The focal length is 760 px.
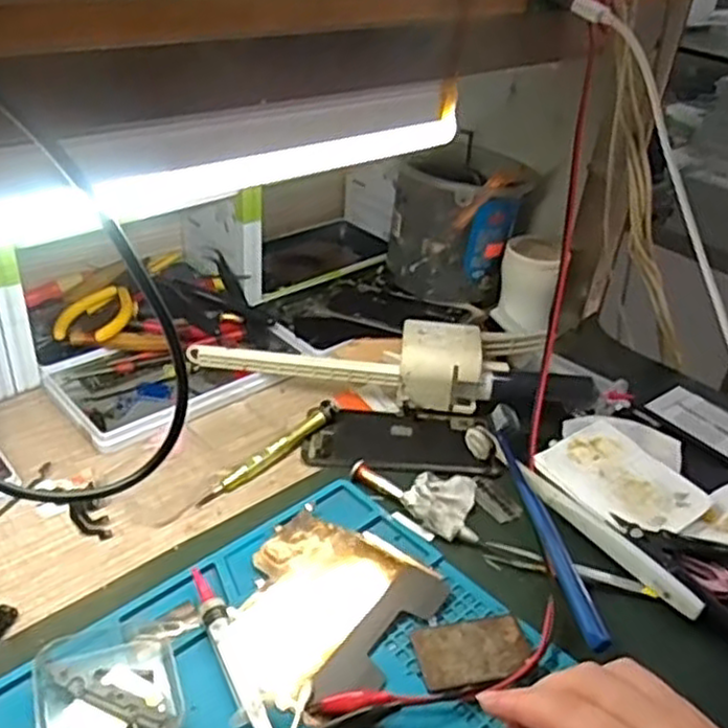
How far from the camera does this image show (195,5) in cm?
29.5

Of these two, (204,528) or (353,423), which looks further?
(353,423)

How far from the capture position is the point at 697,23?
129.8cm

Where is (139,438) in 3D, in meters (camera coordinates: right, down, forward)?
(-0.154, 0.051, 0.519)

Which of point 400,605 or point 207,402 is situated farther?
point 207,402

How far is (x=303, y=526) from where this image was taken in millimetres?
456

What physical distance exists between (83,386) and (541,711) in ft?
1.33

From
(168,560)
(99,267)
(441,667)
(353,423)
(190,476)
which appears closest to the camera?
(441,667)

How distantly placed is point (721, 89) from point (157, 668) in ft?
3.94

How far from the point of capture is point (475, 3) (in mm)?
401

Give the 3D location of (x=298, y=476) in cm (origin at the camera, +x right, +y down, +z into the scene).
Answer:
(-4.4, 7.6, 51.3)

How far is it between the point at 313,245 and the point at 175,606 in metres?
0.49

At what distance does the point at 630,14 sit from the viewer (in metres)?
0.45

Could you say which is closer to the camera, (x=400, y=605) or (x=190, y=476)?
(x=400, y=605)

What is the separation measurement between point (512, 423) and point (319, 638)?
0.21 metres

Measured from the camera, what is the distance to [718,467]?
0.54m

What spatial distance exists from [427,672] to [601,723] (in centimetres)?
10.1

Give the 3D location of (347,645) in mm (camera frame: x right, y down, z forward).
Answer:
(-8, 147, 394)

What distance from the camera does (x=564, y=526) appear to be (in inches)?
19.20

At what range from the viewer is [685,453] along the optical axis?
542mm

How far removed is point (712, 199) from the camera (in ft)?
3.88

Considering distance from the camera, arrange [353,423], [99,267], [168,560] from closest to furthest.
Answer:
[168,560] < [353,423] < [99,267]

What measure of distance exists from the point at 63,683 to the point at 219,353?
0.907ft
